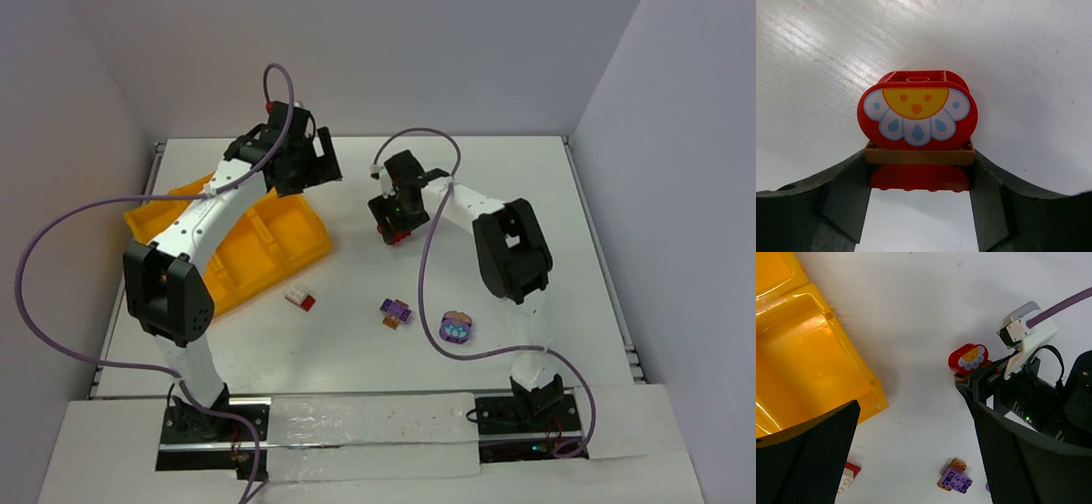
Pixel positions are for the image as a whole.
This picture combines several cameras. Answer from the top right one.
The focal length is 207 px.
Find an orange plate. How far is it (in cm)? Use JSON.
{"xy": [918, 156], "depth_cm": 11.3}
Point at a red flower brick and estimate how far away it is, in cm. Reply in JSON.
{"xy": [915, 112], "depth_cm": 10.1}
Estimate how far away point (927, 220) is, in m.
0.18
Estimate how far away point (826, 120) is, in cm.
14.5
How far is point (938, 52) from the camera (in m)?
0.12
